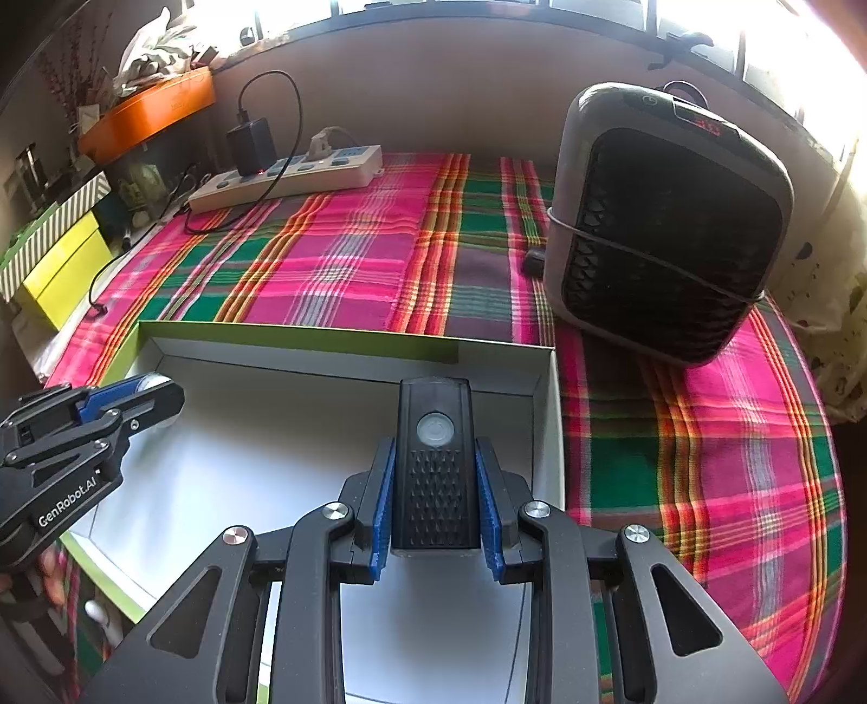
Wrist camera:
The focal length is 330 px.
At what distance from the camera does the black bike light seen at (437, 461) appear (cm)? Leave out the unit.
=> 10.3
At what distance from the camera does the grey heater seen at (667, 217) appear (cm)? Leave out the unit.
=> 9.9
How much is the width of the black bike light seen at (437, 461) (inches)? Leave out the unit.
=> 1.0
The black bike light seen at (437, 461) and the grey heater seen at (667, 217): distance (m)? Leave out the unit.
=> 0.129
